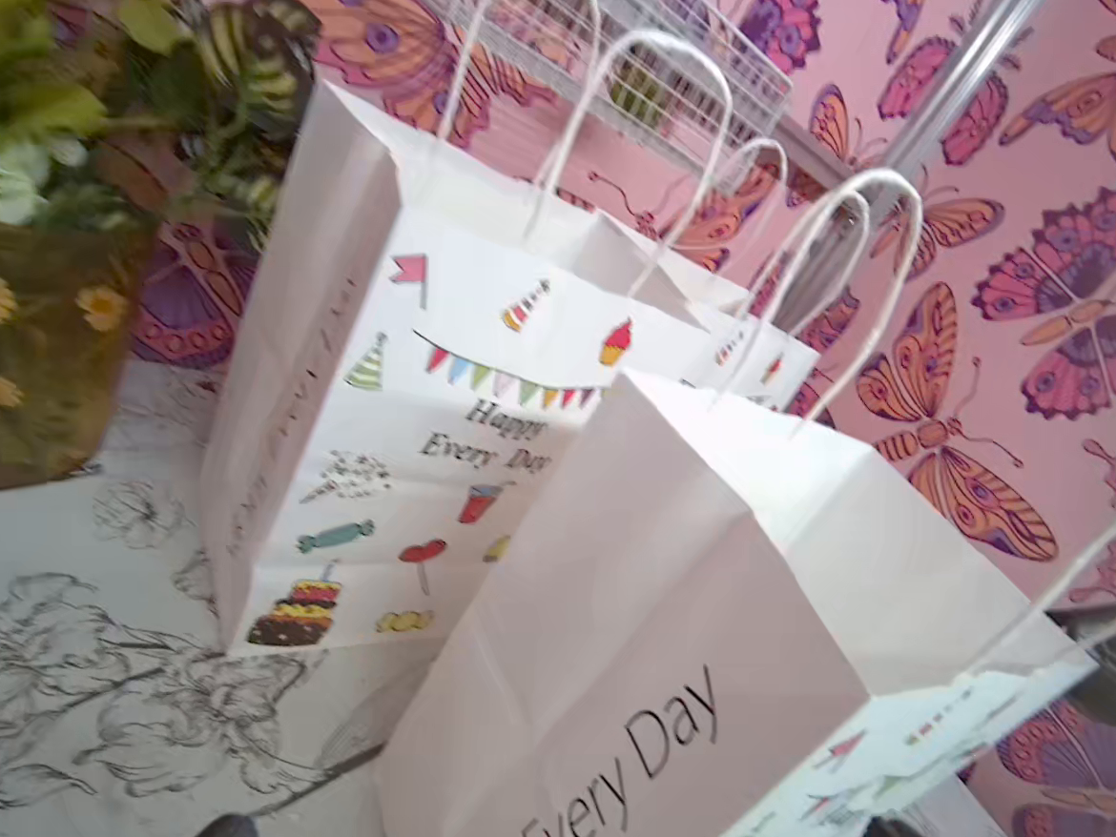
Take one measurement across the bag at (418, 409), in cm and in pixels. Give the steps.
Physical size ≈ 30.1 cm
Edges: (302, 647), (528, 185)
Apparent size = √((528 − 302)² + (647 − 185)²) = 514 px
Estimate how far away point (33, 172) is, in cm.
30.3
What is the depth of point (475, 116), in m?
0.548
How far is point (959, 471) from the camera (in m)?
0.765
